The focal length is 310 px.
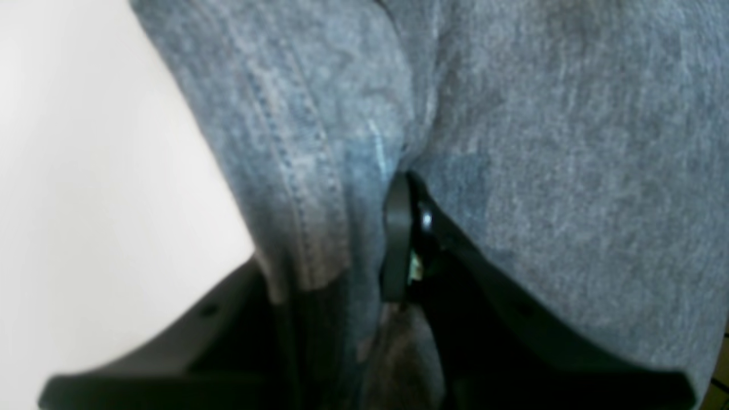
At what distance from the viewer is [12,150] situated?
0.098m

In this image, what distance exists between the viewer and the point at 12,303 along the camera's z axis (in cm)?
11.0
